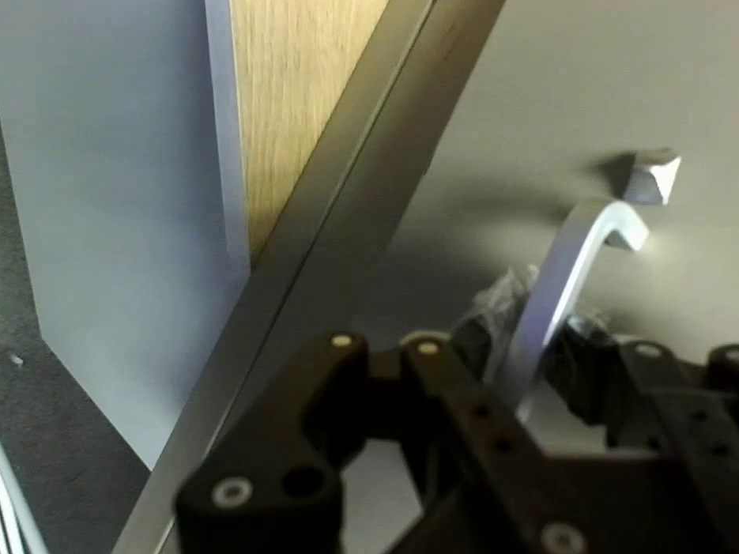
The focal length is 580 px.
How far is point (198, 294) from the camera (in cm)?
41.4
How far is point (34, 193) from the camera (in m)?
0.792
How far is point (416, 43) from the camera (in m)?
0.342
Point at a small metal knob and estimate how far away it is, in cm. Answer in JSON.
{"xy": [652, 178], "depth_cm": 18.0}
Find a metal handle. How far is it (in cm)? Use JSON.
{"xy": [576, 246], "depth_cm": 14.7}
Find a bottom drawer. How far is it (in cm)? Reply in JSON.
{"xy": [734, 184], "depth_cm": 17.2}
